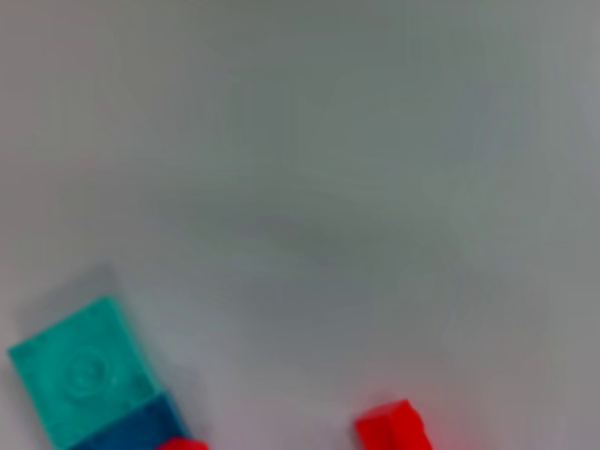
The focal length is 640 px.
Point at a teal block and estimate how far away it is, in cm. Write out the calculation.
Position in the image: (84, 371)
Edge pixels: (33, 400), (137, 344)
Span in pixels = sqrt((137 - 33)^2 + (400 - 344)^2) = 118 px
True span: about 3.2 cm
Distance = focal length * true span / span in pixels = 640 * 3.2 / 118 = 17.4 cm
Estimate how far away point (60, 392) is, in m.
0.183
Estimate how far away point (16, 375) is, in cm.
19.2
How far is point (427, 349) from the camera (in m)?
0.197
